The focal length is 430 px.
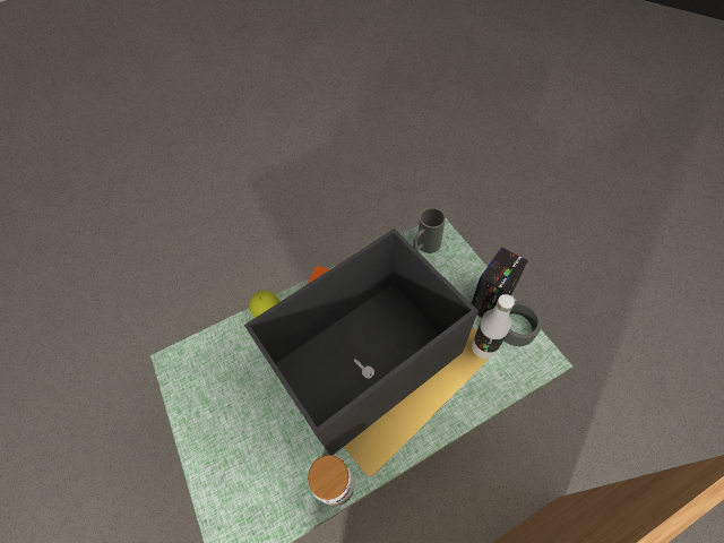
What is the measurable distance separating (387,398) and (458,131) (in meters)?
1.93

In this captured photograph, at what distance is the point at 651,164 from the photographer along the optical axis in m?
2.19

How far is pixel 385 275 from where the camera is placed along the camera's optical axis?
106.5 centimetres

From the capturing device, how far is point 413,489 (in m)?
1.47

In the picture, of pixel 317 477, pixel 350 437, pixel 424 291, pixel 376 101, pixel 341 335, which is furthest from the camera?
pixel 376 101

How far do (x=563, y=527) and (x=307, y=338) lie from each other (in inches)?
28.02

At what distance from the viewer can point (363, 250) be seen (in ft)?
3.03

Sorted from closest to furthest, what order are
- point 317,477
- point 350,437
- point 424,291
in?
point 317,477, point 350,437, point 424,291

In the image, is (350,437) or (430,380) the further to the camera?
(430,380)

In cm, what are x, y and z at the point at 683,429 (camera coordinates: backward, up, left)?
(-152.2, -56.1, -114.5)

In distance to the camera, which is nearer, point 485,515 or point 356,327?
point 356,327

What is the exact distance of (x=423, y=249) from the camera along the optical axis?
116.9 cm

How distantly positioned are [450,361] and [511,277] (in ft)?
0.79

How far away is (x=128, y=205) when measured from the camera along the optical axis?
226.0 cm

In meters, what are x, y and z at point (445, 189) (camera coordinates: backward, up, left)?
(-2.187, 0.419, -0.425)

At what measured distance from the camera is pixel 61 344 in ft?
6.06

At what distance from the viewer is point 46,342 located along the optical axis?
1.86m

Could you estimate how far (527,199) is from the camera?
6.953 ft

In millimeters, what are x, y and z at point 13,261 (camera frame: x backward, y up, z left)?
(-2105, 47, 1717)

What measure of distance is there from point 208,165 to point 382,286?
169.1cm

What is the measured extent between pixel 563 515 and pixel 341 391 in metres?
0.66

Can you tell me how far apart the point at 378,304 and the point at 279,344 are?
0.27 m
